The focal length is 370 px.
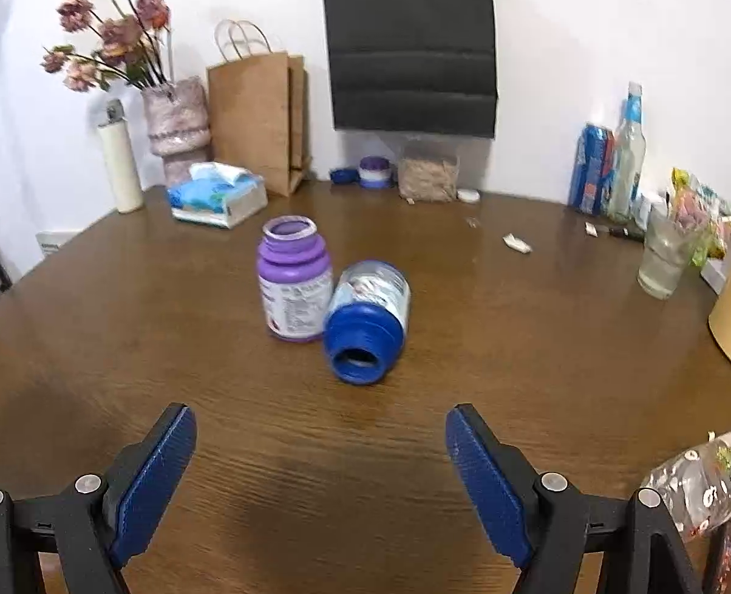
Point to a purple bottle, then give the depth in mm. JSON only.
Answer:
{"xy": [294, 288], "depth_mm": 292}

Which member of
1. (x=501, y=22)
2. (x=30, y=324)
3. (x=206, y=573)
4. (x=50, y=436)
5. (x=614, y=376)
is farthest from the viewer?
(x=501, y=22)

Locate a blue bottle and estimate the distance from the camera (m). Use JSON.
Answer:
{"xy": [368, 320], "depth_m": 0.266}

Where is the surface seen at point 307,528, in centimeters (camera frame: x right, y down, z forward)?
(-3.1, 14.0, 19.2)

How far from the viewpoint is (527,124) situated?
57.7 centimetres

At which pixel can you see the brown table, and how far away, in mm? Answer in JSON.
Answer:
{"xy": [509, 330], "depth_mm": 344}

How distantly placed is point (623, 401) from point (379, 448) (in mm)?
221

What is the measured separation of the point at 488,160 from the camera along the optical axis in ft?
2.085

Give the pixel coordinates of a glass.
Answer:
(662, 257)

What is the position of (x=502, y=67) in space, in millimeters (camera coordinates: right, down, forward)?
(249, -394, 527)

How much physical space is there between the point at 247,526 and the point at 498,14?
2.440 ft

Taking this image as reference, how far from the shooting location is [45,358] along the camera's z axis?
294 mm

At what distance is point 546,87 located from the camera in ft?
1.733

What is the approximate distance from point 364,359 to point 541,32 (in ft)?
2.025

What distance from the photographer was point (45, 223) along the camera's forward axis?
3.159 feet

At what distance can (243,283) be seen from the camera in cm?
40.9

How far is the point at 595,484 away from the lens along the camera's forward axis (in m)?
0.205

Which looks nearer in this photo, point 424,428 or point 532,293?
point 424,428

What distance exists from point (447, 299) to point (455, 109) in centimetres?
28.5

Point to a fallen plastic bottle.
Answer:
(703, 484)

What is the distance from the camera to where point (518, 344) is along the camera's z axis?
12.84 inches

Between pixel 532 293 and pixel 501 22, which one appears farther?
pixel 501 22
